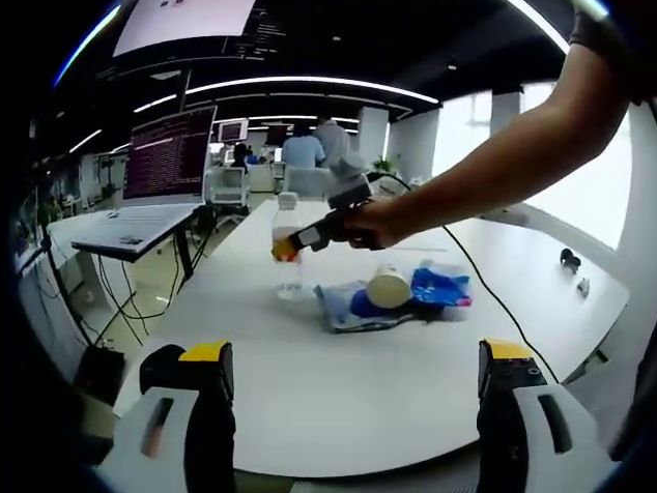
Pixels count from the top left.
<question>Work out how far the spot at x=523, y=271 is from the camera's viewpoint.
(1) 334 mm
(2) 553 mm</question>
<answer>2</answer>
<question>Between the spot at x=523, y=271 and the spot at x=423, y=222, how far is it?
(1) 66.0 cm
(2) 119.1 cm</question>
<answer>1</answer>
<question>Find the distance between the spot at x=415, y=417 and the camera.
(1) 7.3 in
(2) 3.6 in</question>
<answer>1</answer>
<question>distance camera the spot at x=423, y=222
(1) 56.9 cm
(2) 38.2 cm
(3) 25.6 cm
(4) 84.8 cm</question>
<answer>3</answer>
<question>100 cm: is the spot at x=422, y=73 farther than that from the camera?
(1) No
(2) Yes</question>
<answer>2</answer>
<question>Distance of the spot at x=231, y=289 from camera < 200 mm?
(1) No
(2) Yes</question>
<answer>1</answer>
